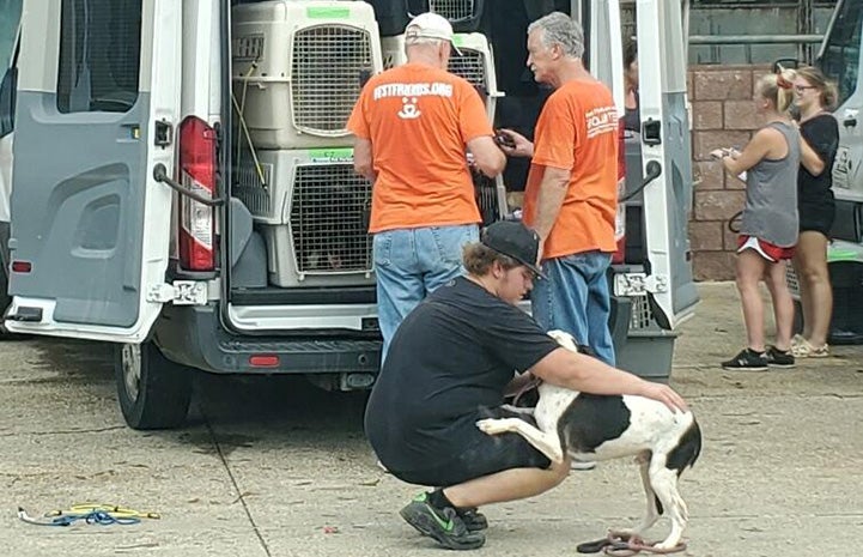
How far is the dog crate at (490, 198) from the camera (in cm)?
788.7
